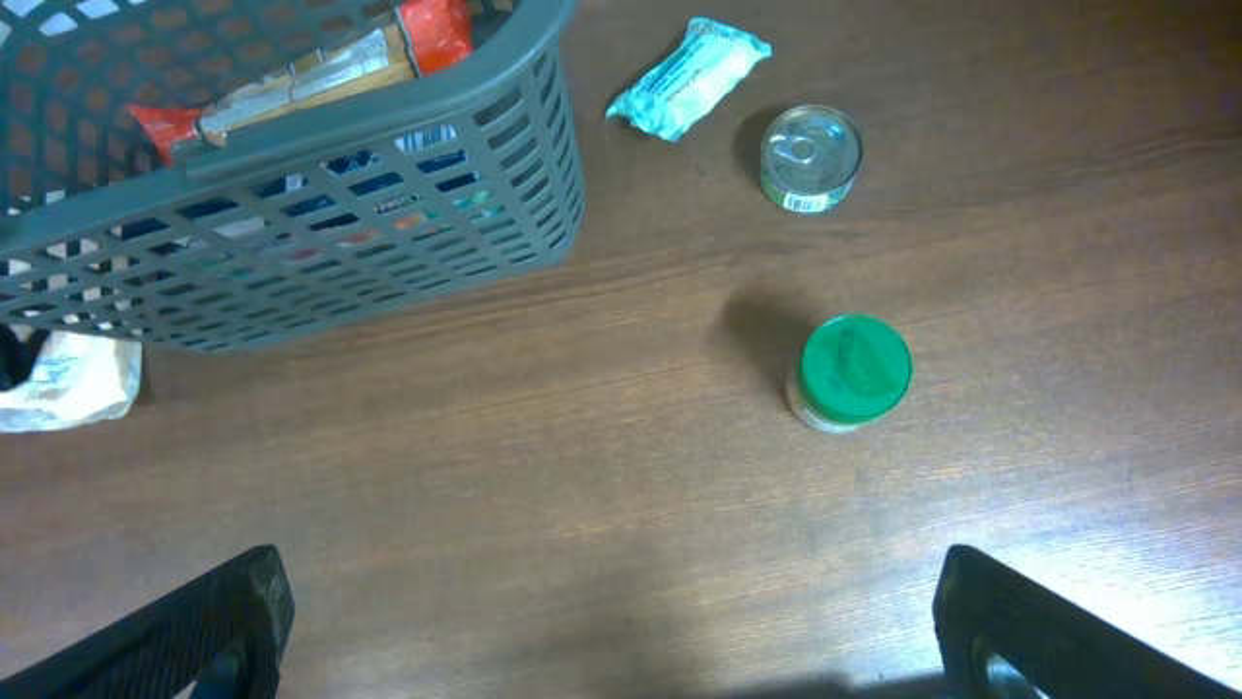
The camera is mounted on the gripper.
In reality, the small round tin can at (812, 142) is 0.07 meters wide.
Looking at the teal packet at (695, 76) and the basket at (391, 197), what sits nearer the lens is the basket.
